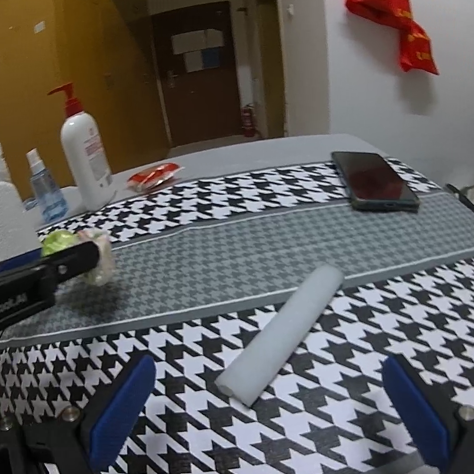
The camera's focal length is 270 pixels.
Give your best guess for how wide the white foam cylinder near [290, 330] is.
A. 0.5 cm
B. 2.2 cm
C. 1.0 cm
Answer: B
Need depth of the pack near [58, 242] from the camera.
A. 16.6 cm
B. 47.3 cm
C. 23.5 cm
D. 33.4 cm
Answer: A
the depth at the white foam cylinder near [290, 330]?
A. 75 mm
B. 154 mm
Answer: B
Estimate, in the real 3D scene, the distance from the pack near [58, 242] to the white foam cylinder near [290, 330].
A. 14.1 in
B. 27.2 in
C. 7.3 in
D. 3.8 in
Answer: C
